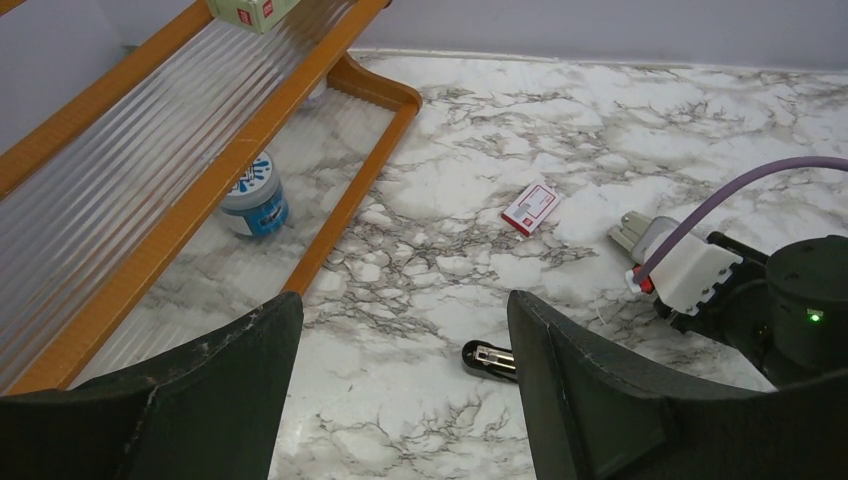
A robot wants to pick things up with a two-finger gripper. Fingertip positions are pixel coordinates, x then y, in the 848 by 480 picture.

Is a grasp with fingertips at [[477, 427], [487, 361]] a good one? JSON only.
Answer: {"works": false, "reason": "finger_hits_object"}

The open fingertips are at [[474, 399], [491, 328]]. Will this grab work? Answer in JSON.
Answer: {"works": true}

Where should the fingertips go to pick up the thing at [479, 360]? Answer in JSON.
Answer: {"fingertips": [[480, 387], [488, 338]]}

